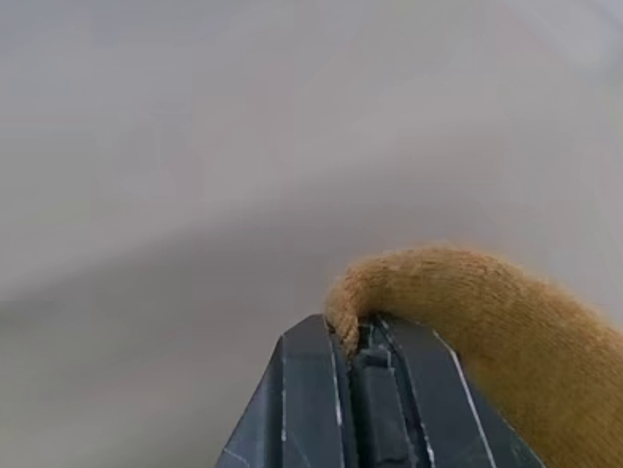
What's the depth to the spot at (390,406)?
Approx. 6.8 cm
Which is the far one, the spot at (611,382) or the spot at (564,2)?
The spot at (564,2)
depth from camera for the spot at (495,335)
Approx. 9.3 cm
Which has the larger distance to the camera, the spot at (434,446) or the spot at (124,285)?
The spot at (124,285)
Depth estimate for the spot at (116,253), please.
Approx. 12.6 cm
